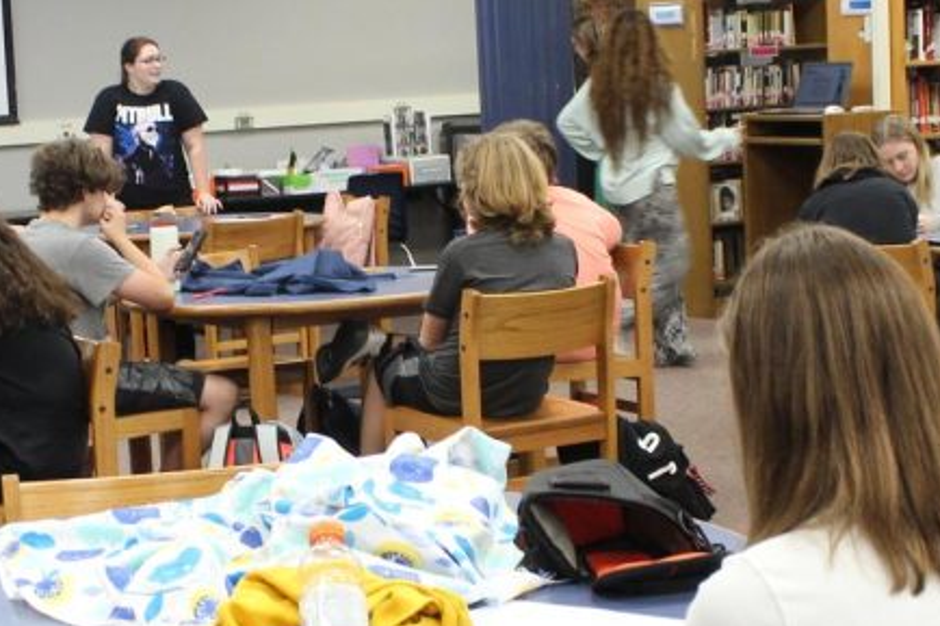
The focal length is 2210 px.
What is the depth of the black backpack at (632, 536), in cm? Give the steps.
Endpoints: (520, 497), (720, 564)
Actual span ≈ 25.6 cm
Span in pixels = √((720 − 520)² + (564 − 497)²) = 211 px
Distance from the camera = focal length × actual span / span in pixels = 2210 × 25.6 / 211 = 268.1 cm
